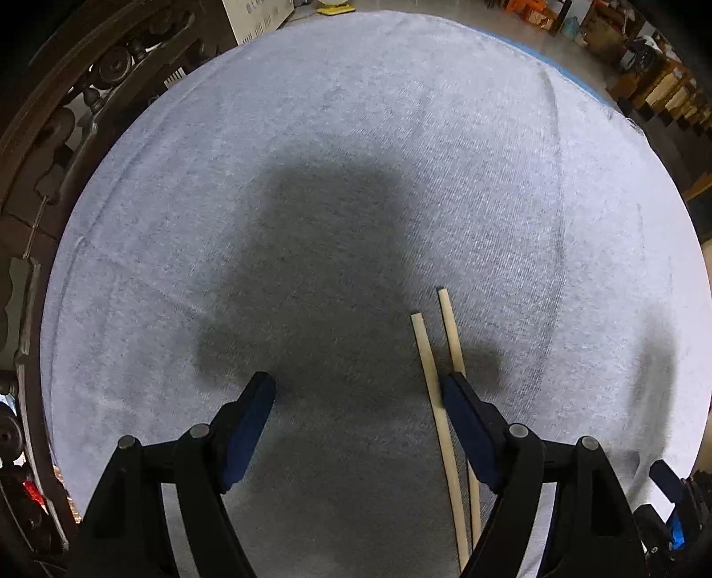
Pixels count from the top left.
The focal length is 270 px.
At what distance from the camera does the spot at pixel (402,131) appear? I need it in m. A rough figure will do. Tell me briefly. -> The spot at pixel (402,131) sits about 0.13 metres away.
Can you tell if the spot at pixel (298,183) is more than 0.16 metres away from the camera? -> no
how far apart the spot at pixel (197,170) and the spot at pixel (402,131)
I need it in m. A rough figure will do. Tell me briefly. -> Approximately 0.12 metres.
